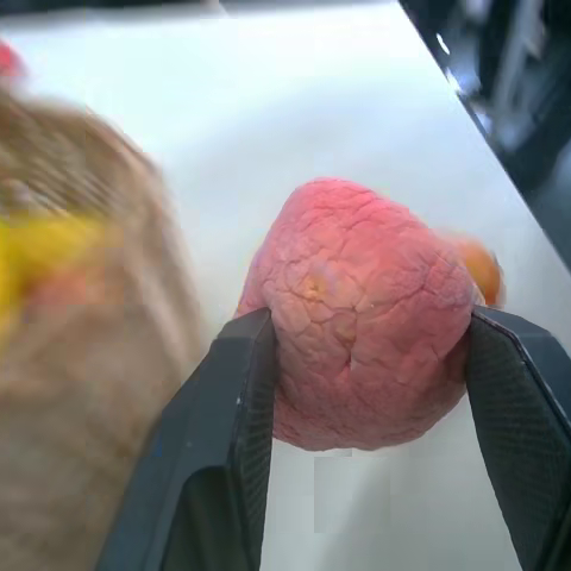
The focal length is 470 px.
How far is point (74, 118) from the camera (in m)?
0.219
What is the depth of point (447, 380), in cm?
9.0
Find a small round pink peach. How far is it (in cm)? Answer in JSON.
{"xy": [361, 312], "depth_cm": 8.3}
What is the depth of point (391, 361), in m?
0.085
